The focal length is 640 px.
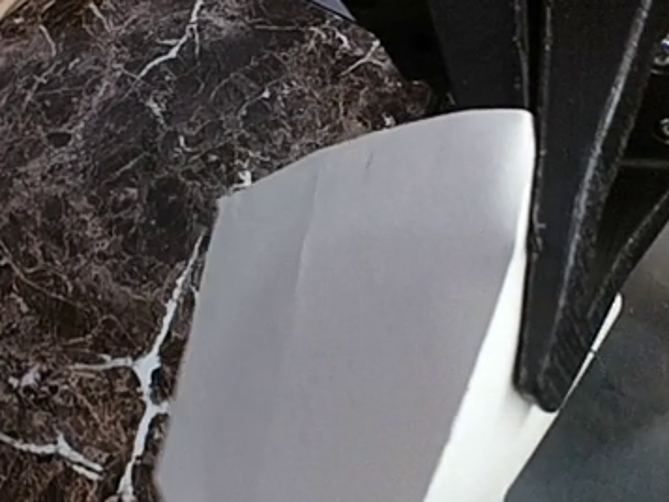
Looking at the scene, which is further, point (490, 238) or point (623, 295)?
point (623, 295)

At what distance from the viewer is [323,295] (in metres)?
0.111

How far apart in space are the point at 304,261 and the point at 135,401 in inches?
10.03

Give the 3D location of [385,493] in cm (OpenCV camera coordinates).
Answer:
(0.7, 3.4, 8.6)

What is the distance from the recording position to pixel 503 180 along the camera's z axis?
0.092 metres

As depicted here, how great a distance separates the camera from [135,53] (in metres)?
0.486

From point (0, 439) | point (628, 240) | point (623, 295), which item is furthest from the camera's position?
point (623, 295)

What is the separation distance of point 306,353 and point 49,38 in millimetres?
459

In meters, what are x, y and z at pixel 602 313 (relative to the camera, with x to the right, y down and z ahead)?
(0.046, 0.010, 0.104)

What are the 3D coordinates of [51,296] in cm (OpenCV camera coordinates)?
(-16.5, 2.4, 35.1)

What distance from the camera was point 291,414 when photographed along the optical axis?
107mm

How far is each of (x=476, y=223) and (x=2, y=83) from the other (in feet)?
1.443

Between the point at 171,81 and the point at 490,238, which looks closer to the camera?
the point at 490,238

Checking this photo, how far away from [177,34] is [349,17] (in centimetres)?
18.5

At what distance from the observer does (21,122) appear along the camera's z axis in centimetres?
41.0

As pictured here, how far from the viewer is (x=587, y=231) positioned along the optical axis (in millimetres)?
91

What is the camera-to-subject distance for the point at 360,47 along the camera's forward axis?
23.48 inches

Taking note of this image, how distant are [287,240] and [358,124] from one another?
418 mm

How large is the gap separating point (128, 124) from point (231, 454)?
37.3cm

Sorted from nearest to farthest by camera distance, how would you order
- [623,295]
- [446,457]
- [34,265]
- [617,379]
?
[446,457] → [34,265] → [617,379] → [623,295]

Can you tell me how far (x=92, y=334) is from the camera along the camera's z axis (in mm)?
348

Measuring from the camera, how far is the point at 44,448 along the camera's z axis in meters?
0.302

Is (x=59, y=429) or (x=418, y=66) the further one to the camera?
(x=59, y=429)
